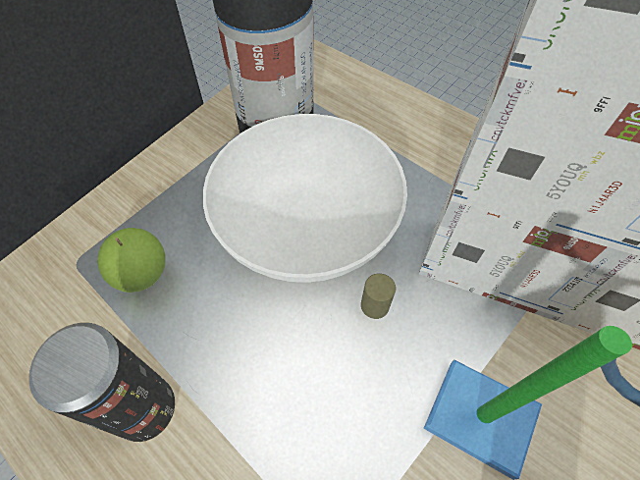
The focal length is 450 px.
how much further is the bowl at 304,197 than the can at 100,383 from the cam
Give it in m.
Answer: 0.226 m
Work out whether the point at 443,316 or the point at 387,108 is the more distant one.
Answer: the point at 387,108
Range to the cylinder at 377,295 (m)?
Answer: 0.375 m
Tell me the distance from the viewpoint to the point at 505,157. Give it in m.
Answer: 0.282 m
